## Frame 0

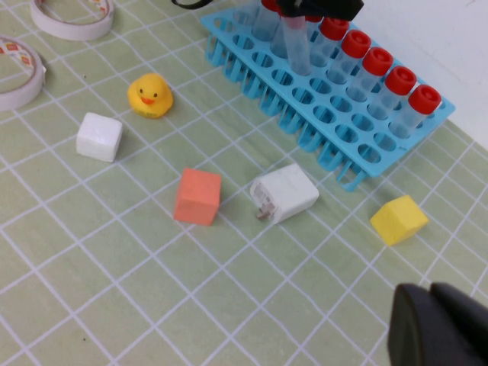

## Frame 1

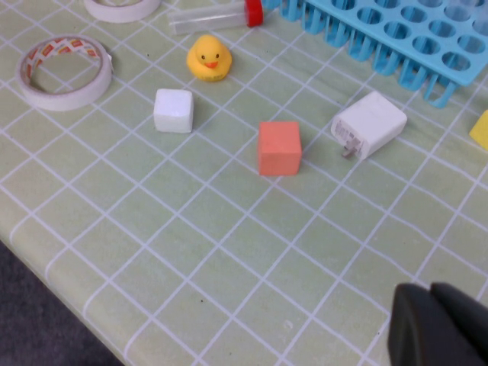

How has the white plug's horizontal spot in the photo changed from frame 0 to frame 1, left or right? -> right
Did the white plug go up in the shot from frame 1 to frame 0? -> no
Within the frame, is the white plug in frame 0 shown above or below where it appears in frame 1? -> below
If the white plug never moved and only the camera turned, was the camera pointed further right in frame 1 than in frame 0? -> no
